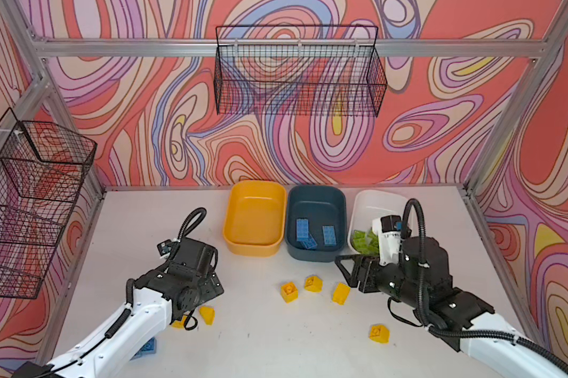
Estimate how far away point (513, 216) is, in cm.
107.8
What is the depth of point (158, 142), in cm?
116.8
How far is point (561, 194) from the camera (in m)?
0.90
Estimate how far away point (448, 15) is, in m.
0.90
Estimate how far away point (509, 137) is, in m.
1.11
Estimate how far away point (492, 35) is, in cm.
93.8
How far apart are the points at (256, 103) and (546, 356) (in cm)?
86.0
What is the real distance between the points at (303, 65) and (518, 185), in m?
0.66
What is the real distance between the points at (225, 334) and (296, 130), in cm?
60.9
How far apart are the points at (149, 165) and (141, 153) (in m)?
0.05
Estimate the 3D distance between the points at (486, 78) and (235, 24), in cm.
65.8
